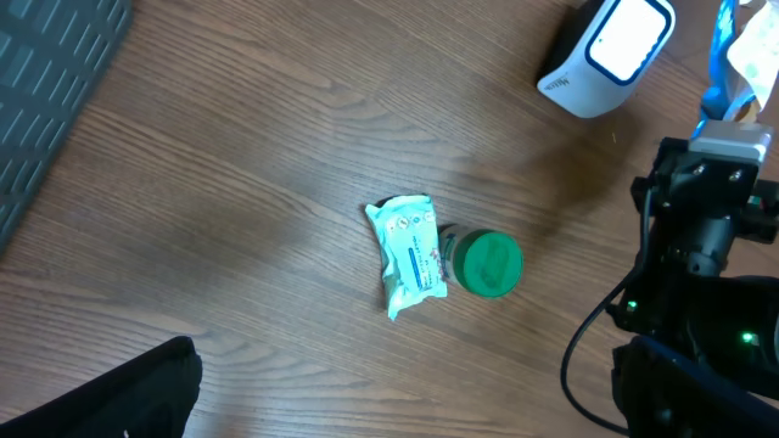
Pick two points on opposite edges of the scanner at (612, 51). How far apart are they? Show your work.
Actual span: about 9.3 cm
Endpoints: (575, 27), (645, 73)
Span in pixels = sqrt((645 - 575)^2 + (73 - 27)^2) = 84 px
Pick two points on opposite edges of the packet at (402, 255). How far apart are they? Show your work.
Actual span: about 6.1 cm
Endpoints: (383, 260), (439, 248)
Span in pixels = sqrt((439 - 383)^2 + (260 - 248)^2) = 57 px
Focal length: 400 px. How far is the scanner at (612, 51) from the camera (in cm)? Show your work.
Distance = focal length * actual span / span in pixels = 400 * 9.3 / 84 = 44.3 cm
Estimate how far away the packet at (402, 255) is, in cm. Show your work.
Distance = focal length * actual span / span in pixels = 400 * 6.1 / 57 = 42.8 cm
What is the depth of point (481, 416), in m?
0.49
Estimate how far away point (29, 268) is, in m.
0.35
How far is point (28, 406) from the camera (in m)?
0.36
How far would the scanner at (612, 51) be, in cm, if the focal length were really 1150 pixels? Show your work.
Distance = focal length * actual span / span in pixels = 1150 * 9.3 / 84 = 127.3 cm
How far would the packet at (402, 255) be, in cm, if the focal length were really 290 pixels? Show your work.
Distance = focal length * actual span / span in pixels = 290 * 6.1 / 57 = 31.0 cm
